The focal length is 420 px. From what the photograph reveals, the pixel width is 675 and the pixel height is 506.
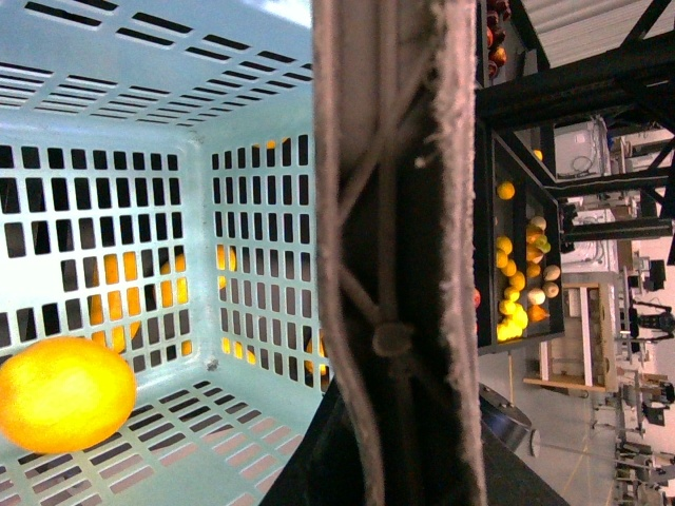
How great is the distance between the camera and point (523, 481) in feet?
0.185

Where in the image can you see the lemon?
(63,393)
